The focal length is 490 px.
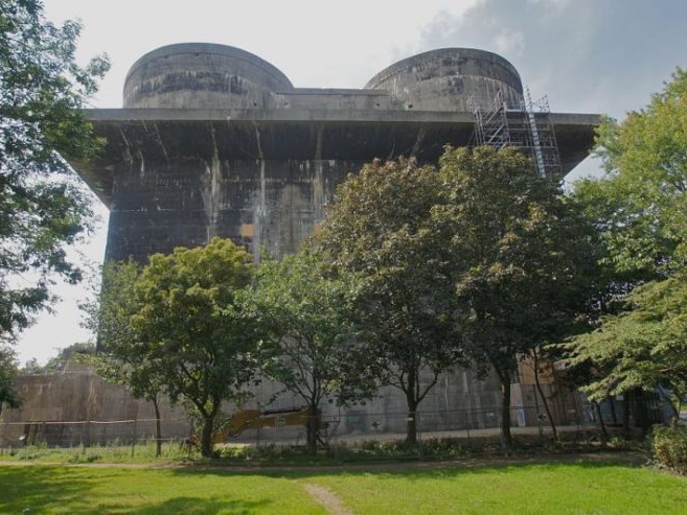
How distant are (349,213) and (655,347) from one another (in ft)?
36.8

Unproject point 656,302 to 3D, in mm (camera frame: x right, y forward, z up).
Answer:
(8208, 12999, -1180)

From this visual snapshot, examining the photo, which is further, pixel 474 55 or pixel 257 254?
pixel 474 55

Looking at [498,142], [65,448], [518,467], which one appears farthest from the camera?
[498,142]

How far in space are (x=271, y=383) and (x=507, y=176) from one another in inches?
573

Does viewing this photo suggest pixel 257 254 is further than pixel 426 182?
Yes

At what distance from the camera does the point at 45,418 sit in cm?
2339

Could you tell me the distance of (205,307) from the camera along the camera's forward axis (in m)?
16.4

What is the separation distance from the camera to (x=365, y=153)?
32941 millimetres

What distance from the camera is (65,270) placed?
44.4 ft

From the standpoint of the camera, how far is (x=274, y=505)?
30.4ft

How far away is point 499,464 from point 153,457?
12079 millimetres

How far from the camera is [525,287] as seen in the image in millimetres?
17049

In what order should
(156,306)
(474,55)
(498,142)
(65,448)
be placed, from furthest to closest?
(474,55) → (498,142) → (65,448) → (156,306)

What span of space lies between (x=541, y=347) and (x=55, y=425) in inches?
840

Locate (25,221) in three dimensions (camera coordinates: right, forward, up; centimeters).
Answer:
(-877, 1330, 98)

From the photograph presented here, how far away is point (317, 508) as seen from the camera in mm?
9016

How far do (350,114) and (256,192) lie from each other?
7.84 meters

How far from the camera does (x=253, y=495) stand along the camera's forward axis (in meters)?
10.2

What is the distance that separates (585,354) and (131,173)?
94.9 ft

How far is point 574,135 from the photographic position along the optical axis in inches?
1279

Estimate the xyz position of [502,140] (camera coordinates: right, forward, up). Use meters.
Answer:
(9.60, 29.76, 7.09)

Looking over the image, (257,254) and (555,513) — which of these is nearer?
(555,513)
